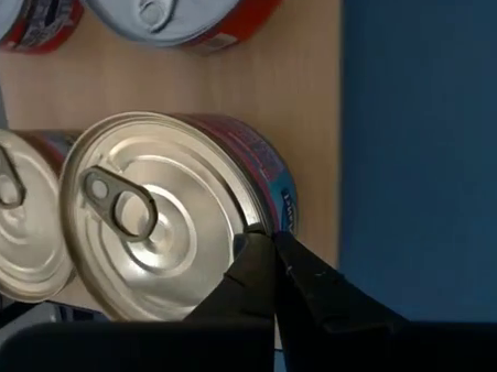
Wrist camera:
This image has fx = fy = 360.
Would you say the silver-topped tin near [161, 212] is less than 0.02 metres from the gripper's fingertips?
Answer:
no
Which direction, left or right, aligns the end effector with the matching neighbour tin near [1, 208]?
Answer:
left
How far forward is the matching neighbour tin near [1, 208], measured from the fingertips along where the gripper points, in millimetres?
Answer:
61 millimetres
